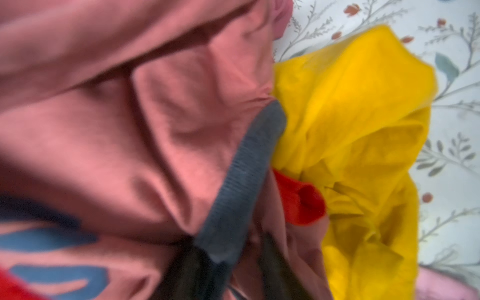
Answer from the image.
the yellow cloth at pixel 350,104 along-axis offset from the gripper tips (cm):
2.9
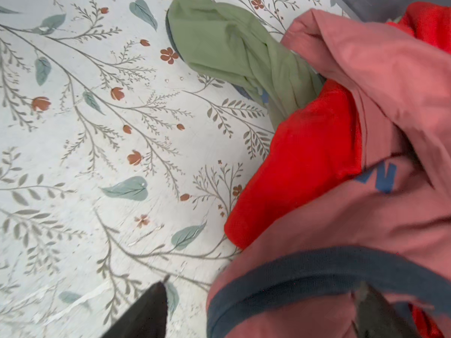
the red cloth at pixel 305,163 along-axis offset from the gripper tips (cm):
12.1
